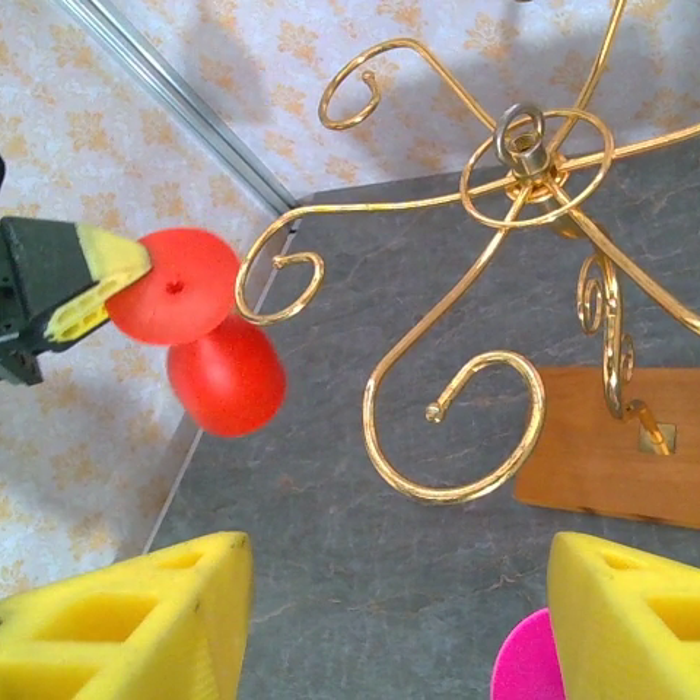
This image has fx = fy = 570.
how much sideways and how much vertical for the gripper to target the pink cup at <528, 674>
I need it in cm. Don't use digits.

seven centimetres to the right, then twenty-one centimetres down

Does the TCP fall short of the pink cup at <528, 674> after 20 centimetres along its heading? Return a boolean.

false

